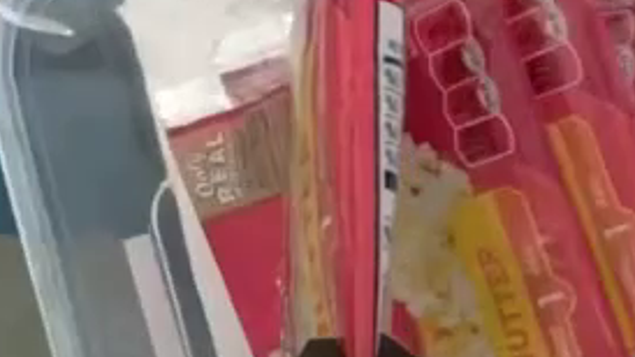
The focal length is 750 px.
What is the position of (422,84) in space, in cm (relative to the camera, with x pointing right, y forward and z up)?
(2.5, 18.9, 2.3)

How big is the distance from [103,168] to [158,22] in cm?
4.5

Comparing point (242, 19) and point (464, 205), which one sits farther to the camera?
point (242, 19)

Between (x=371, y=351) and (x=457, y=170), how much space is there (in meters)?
0.102

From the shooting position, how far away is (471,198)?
7.38 inches

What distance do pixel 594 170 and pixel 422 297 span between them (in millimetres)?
51

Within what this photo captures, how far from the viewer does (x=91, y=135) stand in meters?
0.210

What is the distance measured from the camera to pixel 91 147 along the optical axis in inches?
8.24

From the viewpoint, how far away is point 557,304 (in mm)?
184

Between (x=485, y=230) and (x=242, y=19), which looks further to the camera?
(x=242, y=19)

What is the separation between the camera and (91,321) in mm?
197

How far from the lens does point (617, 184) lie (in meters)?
0.188

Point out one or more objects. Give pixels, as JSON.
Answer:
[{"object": "popcorn bag", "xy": [353, 96]}]

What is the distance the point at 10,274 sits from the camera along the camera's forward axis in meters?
1.333

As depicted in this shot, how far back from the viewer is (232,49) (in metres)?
0.235

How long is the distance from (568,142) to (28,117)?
0.135m

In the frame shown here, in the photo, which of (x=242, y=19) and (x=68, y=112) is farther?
(x=242, y=19)

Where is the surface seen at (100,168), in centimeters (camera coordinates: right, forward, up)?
(-6.2, 21.1, 0.3)
